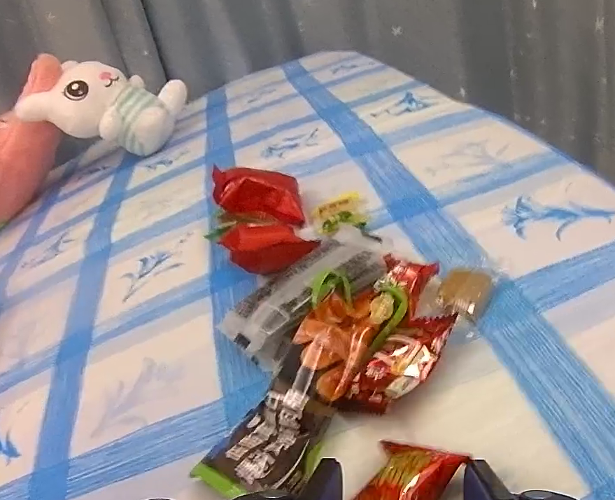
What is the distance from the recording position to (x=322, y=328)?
0.200m

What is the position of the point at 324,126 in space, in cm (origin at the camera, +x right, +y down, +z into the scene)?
(1.3, -11.2, 46.6)

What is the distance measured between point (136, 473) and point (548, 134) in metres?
1.081

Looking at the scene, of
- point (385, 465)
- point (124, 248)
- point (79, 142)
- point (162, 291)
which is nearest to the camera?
point (385, 465)

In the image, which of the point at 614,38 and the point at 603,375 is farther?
the point at 614,38

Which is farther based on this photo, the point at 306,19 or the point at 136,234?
the point at 306,19

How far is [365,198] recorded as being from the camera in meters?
0.340

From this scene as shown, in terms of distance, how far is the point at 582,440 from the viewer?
151 millimetres

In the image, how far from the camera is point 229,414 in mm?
218

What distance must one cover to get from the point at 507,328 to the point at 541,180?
131 millimetres

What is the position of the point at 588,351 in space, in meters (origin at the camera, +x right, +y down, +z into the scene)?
(0.109, 0.037, 0.182)

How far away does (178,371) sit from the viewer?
0.255 m

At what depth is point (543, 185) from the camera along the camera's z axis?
0.953 feet

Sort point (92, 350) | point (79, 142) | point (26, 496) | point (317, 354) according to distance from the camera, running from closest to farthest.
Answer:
1. point (317, 354)
2. point (26, 496)
3. point (92, 350)
4. point (79, 142)

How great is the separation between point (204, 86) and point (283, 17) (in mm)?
170

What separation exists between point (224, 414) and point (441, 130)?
27.8cm

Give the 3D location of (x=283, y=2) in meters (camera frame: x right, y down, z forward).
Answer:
(-0.054, -0.412, 0.802)

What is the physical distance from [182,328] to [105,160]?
1.503ft

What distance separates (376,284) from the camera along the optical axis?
231 mm

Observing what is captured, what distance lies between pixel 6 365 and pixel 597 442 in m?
0.362

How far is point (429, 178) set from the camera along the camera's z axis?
1.110 feet

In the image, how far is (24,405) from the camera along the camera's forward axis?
278 mm
